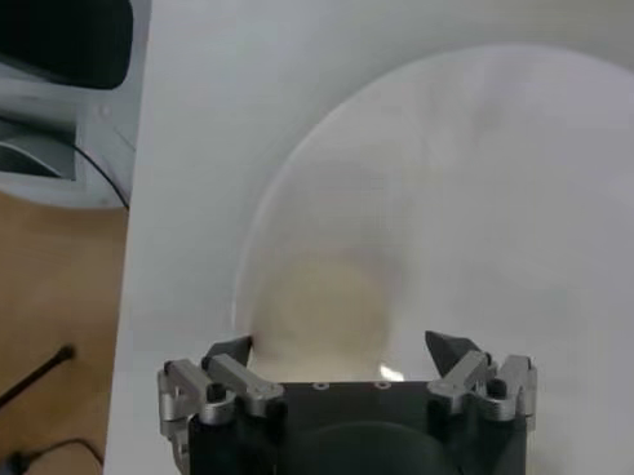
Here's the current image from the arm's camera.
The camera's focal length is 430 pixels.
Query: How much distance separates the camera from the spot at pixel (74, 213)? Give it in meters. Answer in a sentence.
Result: The camera sees the spot at pixel (74, 213) at a depth of 0.97 metres.
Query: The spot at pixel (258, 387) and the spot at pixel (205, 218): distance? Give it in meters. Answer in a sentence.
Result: The real-world distance between the spot at pixel (258, 387) and the spot at pixel (205, 218) is approximately 0.13 metres.
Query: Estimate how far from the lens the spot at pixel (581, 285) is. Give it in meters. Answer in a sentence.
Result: The distance between the lens and the spot at pixel (581, 285) is 0.25 metres.
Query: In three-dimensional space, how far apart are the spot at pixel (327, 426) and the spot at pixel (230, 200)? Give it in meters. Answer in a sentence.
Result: The distance separating the spot at pixel (327, 426) and the spot at pixel (230, 200) is roughly 0.16 metres.
